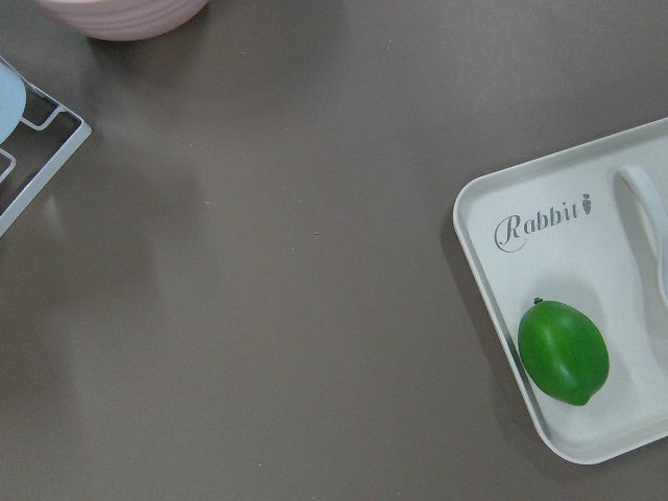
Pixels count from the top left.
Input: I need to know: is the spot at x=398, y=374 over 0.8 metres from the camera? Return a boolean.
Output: false
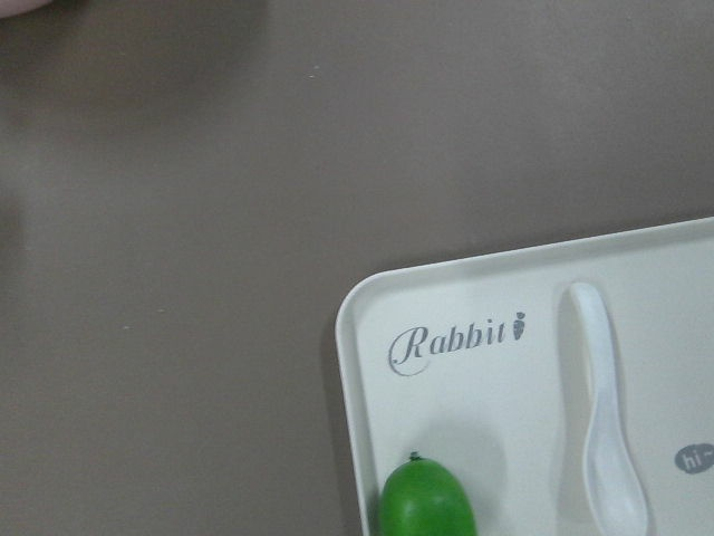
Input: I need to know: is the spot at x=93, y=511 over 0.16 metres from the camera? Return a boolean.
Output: true
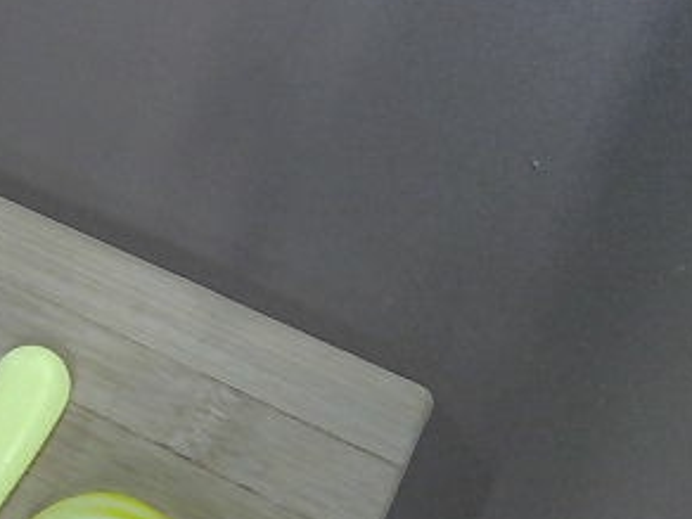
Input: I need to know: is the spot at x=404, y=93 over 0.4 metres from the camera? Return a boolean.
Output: false
